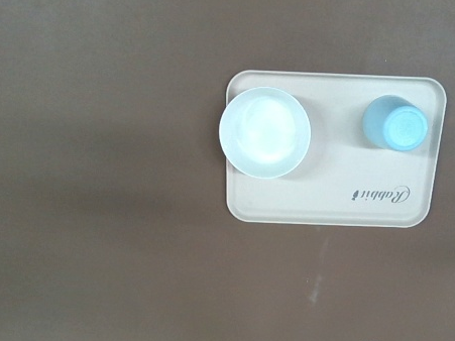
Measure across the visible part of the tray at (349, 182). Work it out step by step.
Physical size ≈ 22.2 cm
Opposite edges: (331, 224), (337, 73)
Size in the image = √((337 - 331)² + (224 - 73)²) = 151 px
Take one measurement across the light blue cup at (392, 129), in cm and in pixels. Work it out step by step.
Physical size ≈ 6.4 cm
Opposite edges: (383, 148), (406, 101)
Size in the image = √((406 - 383)² + (148 - 101)²) = 52 px
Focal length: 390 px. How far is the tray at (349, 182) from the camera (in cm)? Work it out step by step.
Distance = focal length × physical size / size in the image = 390 × 22.2 / 151 = 57.3 cm
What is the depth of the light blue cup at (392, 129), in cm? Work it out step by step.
Distance = focal length × physical size / size in the image = 390 × 6.4 / 52 = 48.0 cm
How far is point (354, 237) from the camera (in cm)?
61.7
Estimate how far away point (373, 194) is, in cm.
59.5
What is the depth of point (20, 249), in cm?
63.0
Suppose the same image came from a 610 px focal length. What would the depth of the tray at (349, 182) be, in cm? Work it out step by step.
Distance = focal length × physical size / size in the image = 610 × 22.2 / 151 = 89.7 cm
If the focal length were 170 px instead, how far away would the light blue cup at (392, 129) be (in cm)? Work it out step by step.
Distance = focal length × physical size / size in the image = 170 × 6.4 / 52 = 20.9 cm
